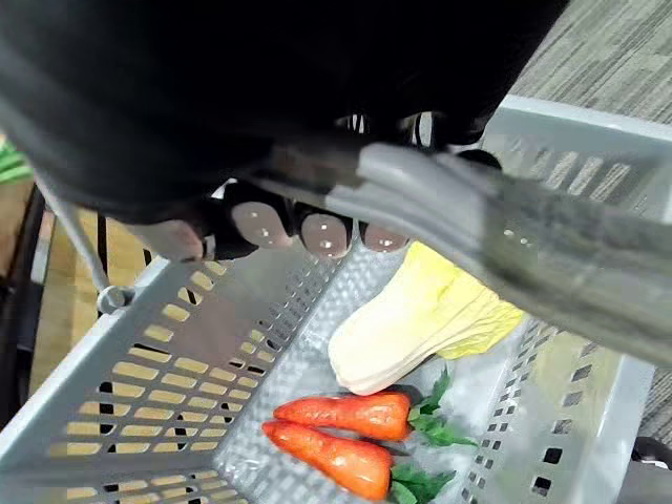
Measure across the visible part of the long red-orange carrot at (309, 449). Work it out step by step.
True span ≈ 12.4 cm
Edge pixels: (265, 433), (389, 478)
Apparent span = sqrt((389 - 265)^2 + (478 - 433)^2) = 132 px
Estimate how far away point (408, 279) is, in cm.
29.7
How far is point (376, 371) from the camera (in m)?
0.288
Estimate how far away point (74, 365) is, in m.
0.183
